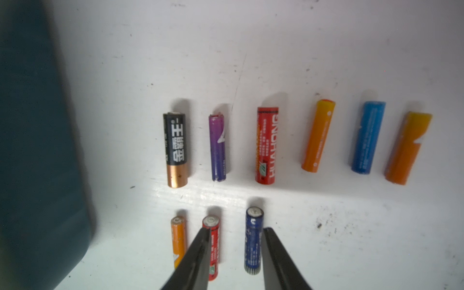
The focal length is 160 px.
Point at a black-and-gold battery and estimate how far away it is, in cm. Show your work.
Position in the image: (174, 119)
Opposite edges: (174, 112), (178, 187)
Size in the image = √((178 - 174)² + (187 - 112)²) = 75 px
Physical size ≈ 4.7 cm
Depth = focal length · physical size / size in the image = 160 · 4.7 / 75 = 10.0 cm
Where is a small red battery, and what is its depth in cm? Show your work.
Position in the image: (268, 114)
Opposite edges: (265, 184), (267, 107)
Size in the image = √((267 - 265)² + (184 - 107)²) = 77 px
Physical size ≈ 4.5 cm
Depth = focal length · physical size / size in the image = 160 · 4.5 / 77 = 9.4 cm
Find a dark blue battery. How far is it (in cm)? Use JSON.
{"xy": [374, 108], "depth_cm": 9.4}
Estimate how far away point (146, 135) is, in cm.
11.7
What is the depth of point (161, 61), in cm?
10.5
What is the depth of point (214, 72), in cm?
10.4
